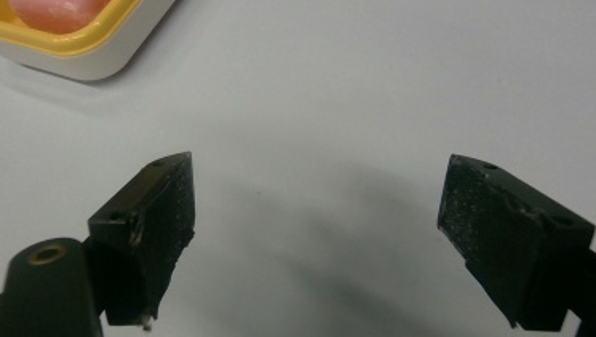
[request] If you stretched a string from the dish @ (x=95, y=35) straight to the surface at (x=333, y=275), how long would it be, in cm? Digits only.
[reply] 16.6
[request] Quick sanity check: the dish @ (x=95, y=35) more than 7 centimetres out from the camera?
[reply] Yes.
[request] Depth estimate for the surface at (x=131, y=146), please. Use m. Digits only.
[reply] 0.179
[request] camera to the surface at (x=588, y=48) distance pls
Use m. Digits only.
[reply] 0.198
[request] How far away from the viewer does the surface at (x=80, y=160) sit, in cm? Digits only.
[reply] 17.6
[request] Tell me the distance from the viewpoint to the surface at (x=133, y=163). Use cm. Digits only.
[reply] 17.4
